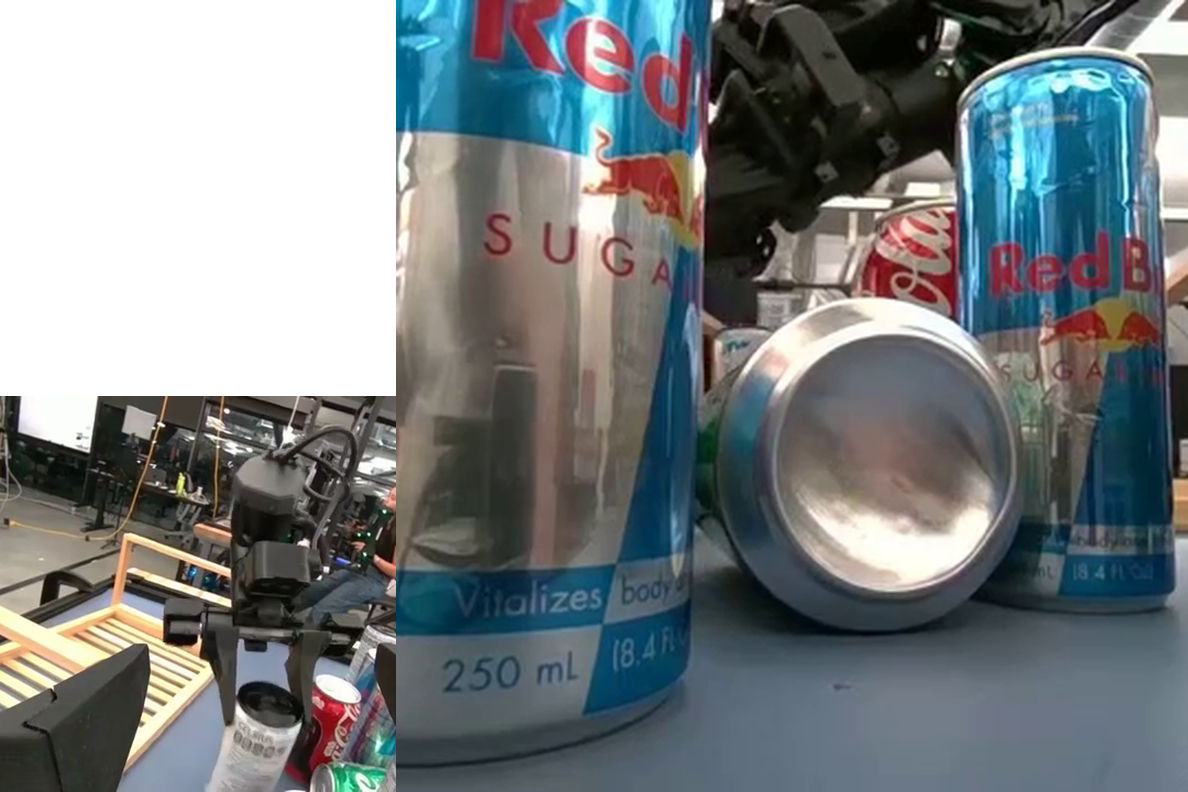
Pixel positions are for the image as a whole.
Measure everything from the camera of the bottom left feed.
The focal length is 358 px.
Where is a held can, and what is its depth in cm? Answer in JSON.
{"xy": [254, 731], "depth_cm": 26.2}
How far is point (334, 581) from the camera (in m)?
2.16
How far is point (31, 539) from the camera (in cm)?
325.1
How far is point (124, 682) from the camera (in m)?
0.09
